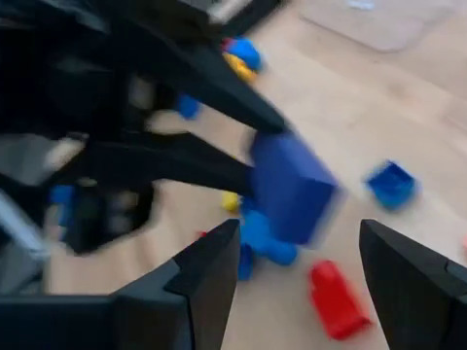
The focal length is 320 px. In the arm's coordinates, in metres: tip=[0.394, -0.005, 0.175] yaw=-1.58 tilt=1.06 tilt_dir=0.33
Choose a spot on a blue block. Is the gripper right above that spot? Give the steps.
Blue block: pixel (293, 181)
Where the gripper would land: (301, 230)
Gap right in the picture ≈ 0.006 m (as if seen from straight overhead; perspective puts the point's pixel left of the landing spot)
Gap up in the picture ≈ 0.008 m
Picture right, in the arm's axes = (cos(yaw), sin(yaw)) = (cos(-1.58), sin(-1.58)) = (-0.009, -1.000)
Picture up, in the arm's axes = (-sin(yaw), cos(yaw)) = (1.000, -0.009)
Move = gap right × picture right + gap up × picture up = 0.006 × (-0.009, -1.000) + 0.008 × (1.000, -0.009) = (0.008, -0.006) m
Target = tip + move = (0.394, -0.005) + (0.008, -0.006) = (0.402, -0.011) m
Distance to move = √(0.008² + (-0.006)²) = 0.010 m
Lined up (within 0.02 m)? 0.010 < 0.02, so yes
